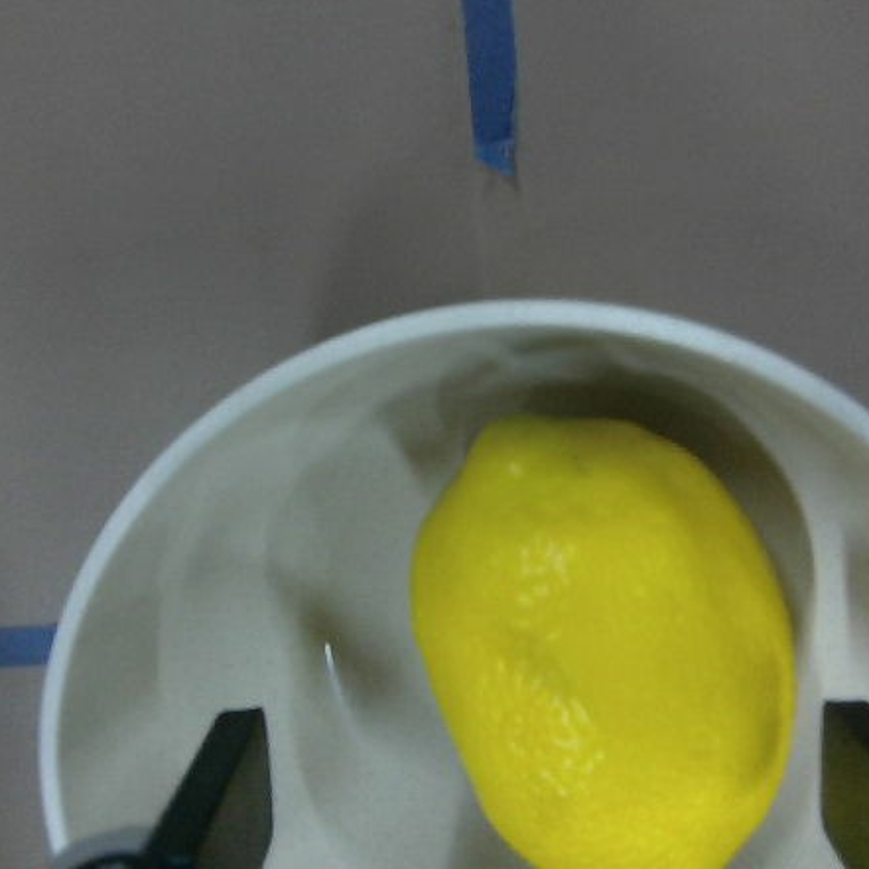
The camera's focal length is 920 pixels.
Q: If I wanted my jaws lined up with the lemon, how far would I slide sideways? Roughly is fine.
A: I'd say 1 cm right.
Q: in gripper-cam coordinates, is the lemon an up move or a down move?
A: Up from the camera's view.
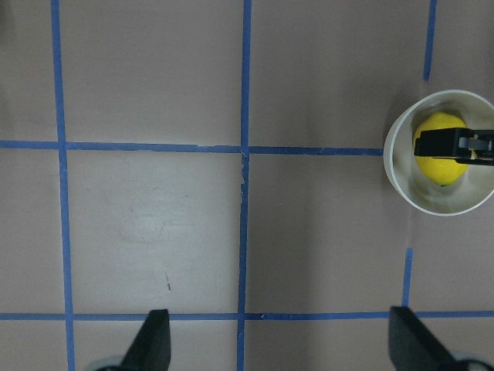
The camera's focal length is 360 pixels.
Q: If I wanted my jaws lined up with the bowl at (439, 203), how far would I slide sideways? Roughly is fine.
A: I'd say 23 cm right.
